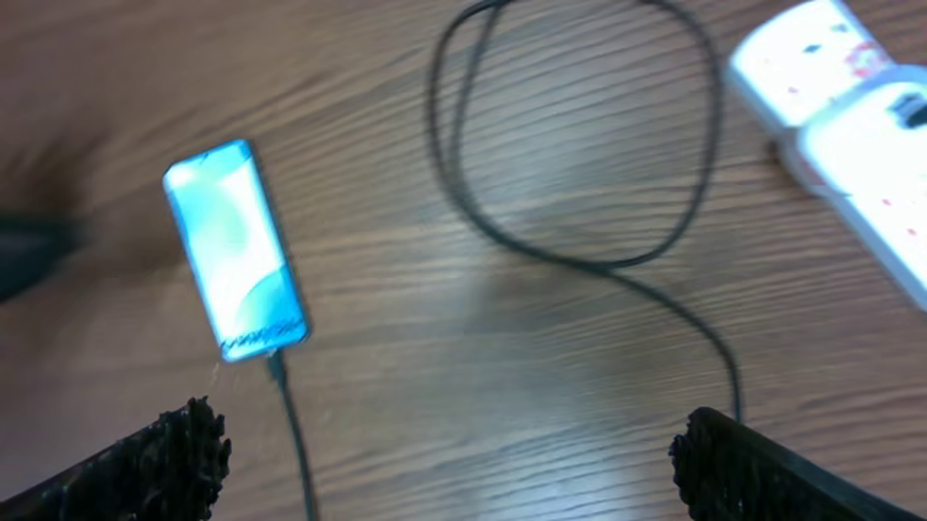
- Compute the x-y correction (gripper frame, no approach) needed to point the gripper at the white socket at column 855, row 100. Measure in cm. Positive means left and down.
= (-20.8, -4.5)
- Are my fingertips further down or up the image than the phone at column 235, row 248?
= Down
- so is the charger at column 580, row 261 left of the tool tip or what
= Nope
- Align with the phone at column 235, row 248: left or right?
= left
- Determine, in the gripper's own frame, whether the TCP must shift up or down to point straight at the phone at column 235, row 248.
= down
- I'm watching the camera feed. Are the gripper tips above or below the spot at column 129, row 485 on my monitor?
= Above
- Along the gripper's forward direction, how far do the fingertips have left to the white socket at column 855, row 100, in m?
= 0.188
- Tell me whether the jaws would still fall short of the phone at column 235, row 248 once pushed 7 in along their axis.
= Yep
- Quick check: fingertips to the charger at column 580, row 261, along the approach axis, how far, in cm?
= 22.2
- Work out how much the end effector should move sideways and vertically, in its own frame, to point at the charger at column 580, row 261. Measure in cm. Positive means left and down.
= (-8.2, 6.5)
